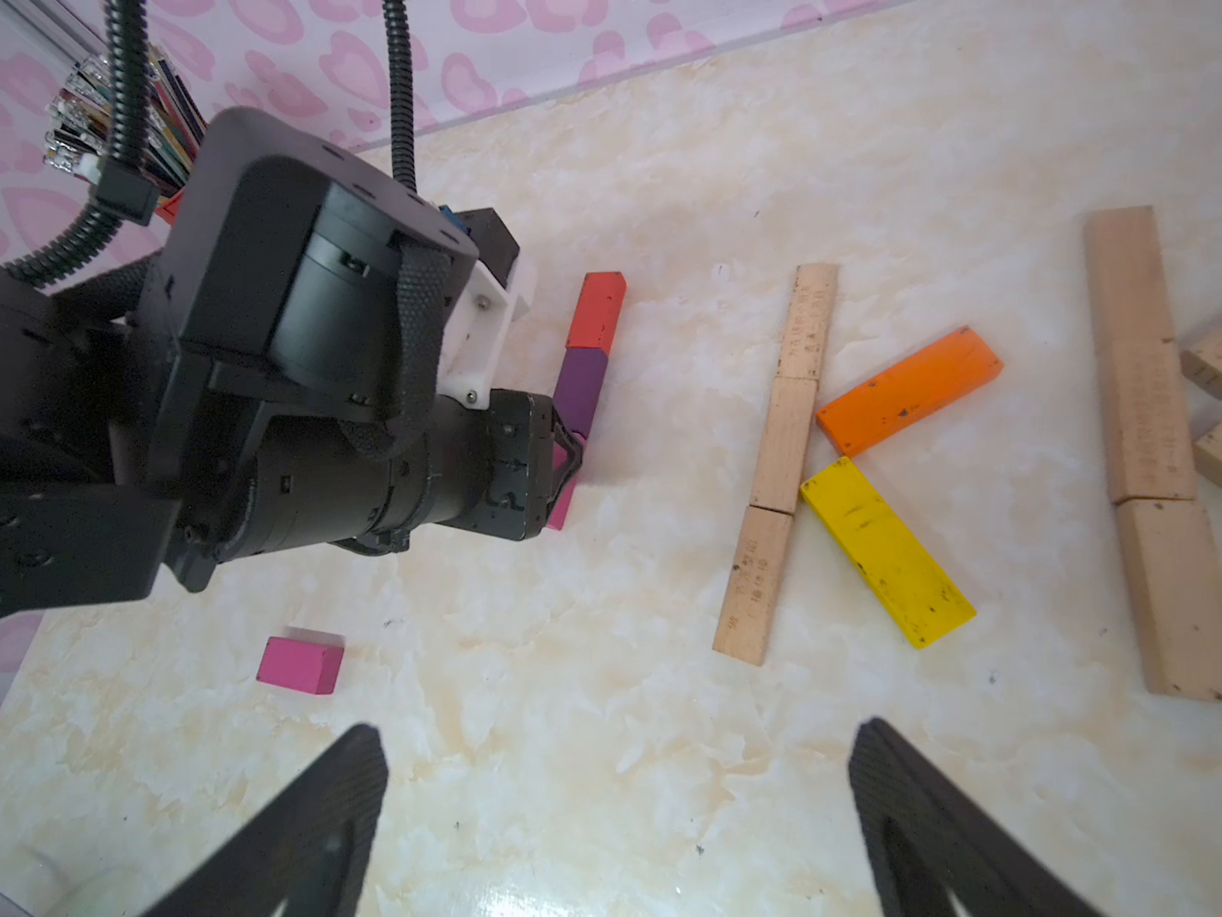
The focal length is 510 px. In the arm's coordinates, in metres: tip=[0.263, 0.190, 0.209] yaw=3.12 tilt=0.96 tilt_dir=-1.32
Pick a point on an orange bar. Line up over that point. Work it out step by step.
Orange bar: at (910, 390)
Going straight down, the gripper lands at: (749, 736)
Error right in the picture ≈ 0.106 m
Error up in the picture ≈ 0.157 m
Picture right, in the arm's axes = (cos(yaw), sin(yaw)) = (cos(3.12), sin(3.12)) = (-1.000, 0.022)
Picture up, in the arm's axes = (-sin(yaw), cos(yaw)) = (-0.022, -1.000)
Move = error right × picture right + error up × picture up = 0.106 × (-1.000, 0.022) + 0.157 × (-0.022, -1.000) = (-0.109, -0.155) m
Goal = tip + move = (0.263, 0.190) + (-0.109, -0.155) = (0.154, 0.035) m
Length of the move = √((-0.109)² + (-0.155)²) = 0.189 m
Lined up to begin with (within 0.02 m)? 0.189 ≥ 0.02, so no
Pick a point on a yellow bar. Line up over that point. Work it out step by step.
Yellow bar: at (886, 552)
Going straight down, the gripper lands at: (749, 736)
Error right in the picture ≈ 0.077 m
Error up in the picture ≈ 0.078 m
Picture right, in the arm's axes = (cos(yaw), sin(yaw)) = (cos(3.12), sin(3.12)) = (-1.000, 0.022)
Picture up, in the arm's axes = (-sin(yaw), cos(yaw)) = (-0.022, -1.000)
Move = error right × picture right + error up × picture up = 0.077 × (-1.000, 0.022) + 0.078 × (-0.022, -1.000) = (-0.079, -0.076) m
Goal = tip + move = (0.263, 0.190) + (-0.079, -0.076) = (0.184, 0.114) m
Length of the move = √((-0.079)² + (-0.076)²) = 0.110 m
Lined up to begin with (within 0.02 m)? 0.110 ≥ 0.02, so no
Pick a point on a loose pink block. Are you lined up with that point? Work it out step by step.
Loose pink block: at (300, 664)
Going straight down, the gripper lands at: (749, 736)
Error right in the picture ≈ -0.298 m
Error up in the picture ≈ 0.039 m
Picture right, in the arm's axes = (cos(yaw), sin(yaw)) = (cos(3.12), sin(3.12)) = (-1.000, 0.022)
Picture up, in the arm's axes = (-sin(yaw), cos(yaw)) = (-0.022, -1.000)
Move = error right × picture right + error up × picture up = -0.298 × (-1.000, 0.022) + 0.039 × (-0.022, -1.000) = (0.297, -0.046) m
Goal = tip + move = (0.263, 0.190) + (0.297, -0.046) = (0.560, 0.144) m
Length of the move = √(0.297² + (-0.046)²) = 0.301 m
Lined up (within 0.02 m)? 0.301 ≥ 0.02, so no
